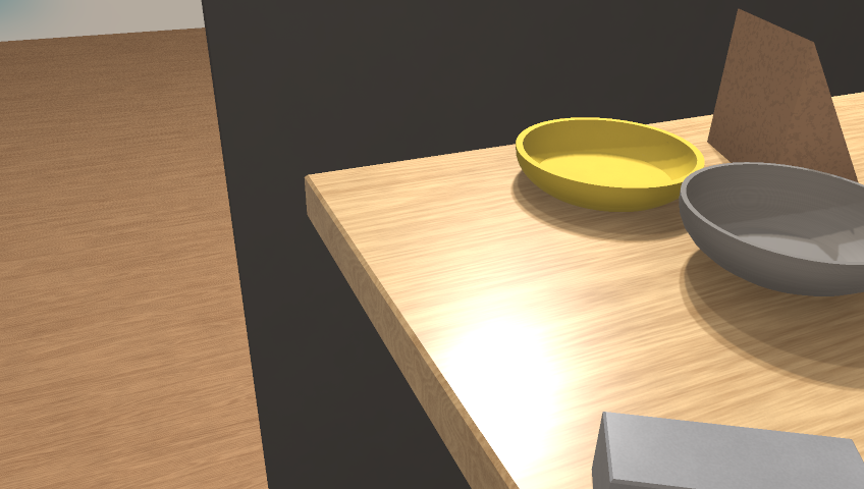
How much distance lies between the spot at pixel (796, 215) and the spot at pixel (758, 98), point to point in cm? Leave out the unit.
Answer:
9.4
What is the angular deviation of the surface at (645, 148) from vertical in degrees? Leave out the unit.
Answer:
35
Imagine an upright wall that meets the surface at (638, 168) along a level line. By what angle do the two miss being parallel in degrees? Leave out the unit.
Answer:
90
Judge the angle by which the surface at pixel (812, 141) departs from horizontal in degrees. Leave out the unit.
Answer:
90
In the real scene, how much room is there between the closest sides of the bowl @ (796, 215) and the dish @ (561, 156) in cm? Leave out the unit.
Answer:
1.3
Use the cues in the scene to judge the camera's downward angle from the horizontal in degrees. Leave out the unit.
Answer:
30
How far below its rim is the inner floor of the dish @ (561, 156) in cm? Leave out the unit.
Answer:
1.9
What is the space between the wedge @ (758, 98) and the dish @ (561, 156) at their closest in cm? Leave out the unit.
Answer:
3.9
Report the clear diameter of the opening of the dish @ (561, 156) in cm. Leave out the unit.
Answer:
10.2
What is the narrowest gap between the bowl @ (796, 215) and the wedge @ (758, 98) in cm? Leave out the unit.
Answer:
3.6
